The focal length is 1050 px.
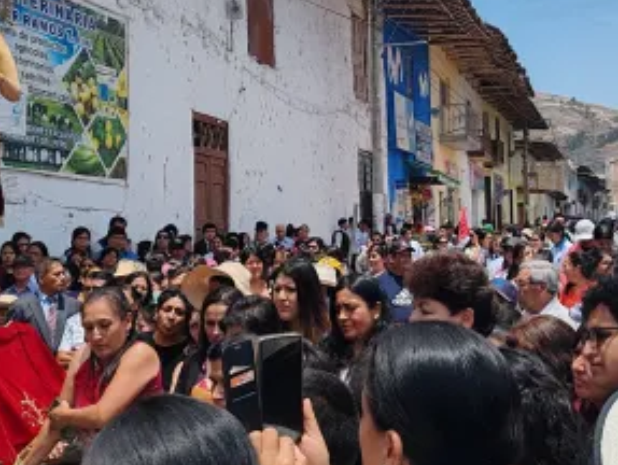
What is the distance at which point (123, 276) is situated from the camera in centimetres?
766

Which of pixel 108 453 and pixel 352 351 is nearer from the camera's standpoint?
pixel 108 453

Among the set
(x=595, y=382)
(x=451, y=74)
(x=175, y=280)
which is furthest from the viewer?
(x=451, y=74)

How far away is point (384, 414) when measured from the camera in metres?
1.96

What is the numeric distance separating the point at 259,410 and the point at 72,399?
8.64 feet

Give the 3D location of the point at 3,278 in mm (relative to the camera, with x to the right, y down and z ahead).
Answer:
(-2339, 349, 8208)

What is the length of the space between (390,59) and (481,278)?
59.9 ft

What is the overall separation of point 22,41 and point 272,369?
8.29 m

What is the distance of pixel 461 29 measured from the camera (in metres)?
23.4

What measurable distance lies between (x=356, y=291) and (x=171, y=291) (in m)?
1.05

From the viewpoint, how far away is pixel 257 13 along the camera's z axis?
51.8 feet

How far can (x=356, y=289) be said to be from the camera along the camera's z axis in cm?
485

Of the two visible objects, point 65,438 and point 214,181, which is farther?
point 214,181

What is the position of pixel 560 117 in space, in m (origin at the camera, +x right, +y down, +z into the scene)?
(18.97, -8.67, 78.22)

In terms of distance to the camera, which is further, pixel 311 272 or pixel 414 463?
pixel 311 272

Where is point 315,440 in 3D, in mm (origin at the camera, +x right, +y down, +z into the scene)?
(15, 433, 2230)

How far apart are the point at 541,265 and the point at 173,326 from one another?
250 cm

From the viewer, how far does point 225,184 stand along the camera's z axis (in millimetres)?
14656

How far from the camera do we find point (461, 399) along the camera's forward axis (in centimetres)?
192

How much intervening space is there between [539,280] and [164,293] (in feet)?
7.54

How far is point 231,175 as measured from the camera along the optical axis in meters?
14.8

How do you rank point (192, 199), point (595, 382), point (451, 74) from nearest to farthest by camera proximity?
point (595, 382) < point (192, 199) < point (451, 74)

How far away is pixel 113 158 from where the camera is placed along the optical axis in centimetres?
1146
